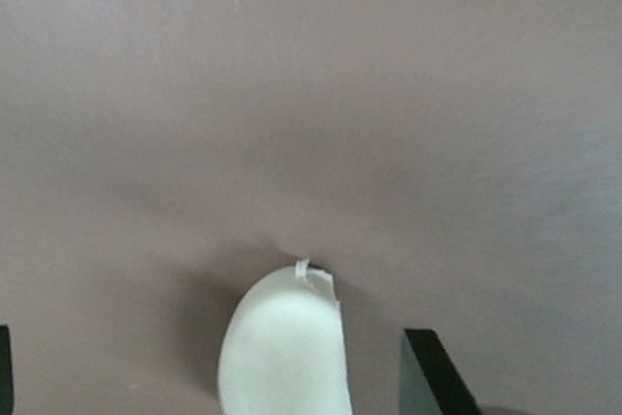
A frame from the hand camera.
How distant is the small pale half-round bun from the gripper fingertips? Give it in inches. Reply in plain English.
=> 2.2 in in a straight line.
